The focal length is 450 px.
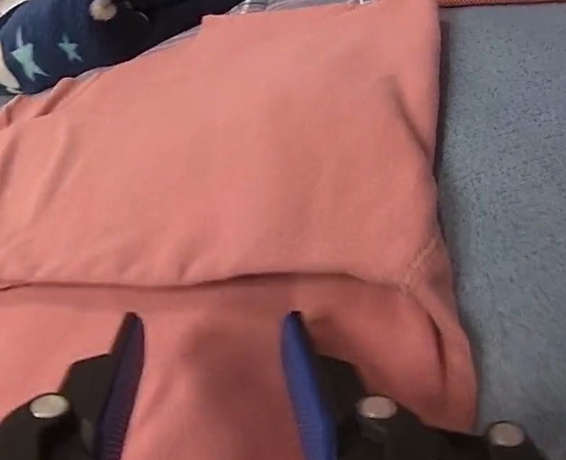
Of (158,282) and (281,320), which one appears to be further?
(158,282)

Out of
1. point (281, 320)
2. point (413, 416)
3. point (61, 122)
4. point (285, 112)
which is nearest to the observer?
point (413, 416)

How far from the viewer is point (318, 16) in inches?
9.12

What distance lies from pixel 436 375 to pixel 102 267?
0.421 ft

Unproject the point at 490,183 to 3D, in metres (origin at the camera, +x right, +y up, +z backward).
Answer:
(0.069, 0.014, -0.137)

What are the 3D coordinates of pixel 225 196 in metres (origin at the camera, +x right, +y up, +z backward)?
(-0.022, 0.013, -0.169)

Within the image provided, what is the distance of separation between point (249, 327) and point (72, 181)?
0.136 metres

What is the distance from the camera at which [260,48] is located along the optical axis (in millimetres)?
227

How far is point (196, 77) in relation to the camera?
0.763ft

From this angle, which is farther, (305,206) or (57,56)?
(57,56)

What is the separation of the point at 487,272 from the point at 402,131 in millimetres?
59

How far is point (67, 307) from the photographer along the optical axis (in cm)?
16.2

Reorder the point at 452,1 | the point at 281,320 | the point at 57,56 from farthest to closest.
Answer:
the point at 57,56, the point at 452,1, the point at 281,320

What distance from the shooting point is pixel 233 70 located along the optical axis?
0.223 metres

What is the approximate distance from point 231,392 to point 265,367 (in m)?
0.012

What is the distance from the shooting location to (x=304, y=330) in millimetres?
114

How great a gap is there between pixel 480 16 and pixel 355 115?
106mm

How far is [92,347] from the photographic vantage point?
0.478 feet

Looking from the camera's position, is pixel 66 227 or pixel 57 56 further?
pixel 57 56

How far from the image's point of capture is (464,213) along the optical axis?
5.27 inches

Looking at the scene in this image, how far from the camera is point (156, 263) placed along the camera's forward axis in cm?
16.0

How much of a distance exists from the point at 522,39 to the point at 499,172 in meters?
0.091

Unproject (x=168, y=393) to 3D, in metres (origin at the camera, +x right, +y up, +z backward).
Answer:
(-0.034, -0.050, -0.127)
